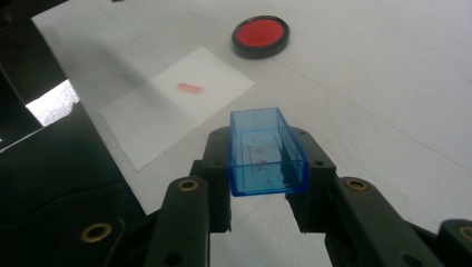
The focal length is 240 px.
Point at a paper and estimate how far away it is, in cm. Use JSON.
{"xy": [158, 114], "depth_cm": 25.9}
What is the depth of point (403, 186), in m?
0.17
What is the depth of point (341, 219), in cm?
6.5
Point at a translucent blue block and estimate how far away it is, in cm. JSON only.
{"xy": [279, 162], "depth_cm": 7.6}
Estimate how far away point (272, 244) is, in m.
0.17
